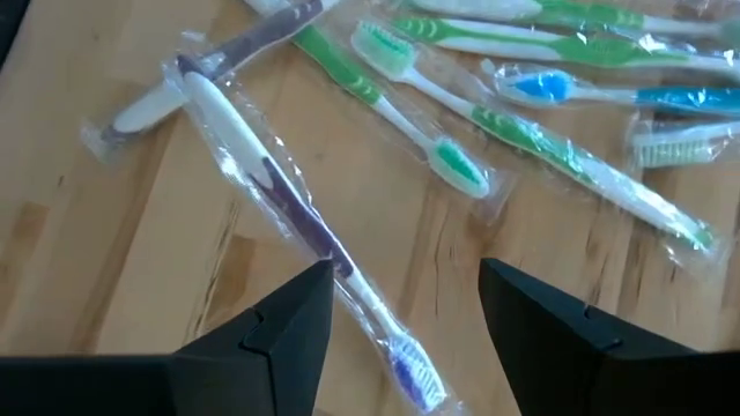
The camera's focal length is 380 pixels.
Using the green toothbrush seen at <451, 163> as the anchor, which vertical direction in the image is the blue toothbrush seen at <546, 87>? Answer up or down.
up

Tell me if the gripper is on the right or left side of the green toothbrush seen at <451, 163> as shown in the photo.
left

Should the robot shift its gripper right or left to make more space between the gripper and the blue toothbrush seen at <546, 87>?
left

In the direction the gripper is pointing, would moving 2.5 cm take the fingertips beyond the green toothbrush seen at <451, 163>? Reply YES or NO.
NO

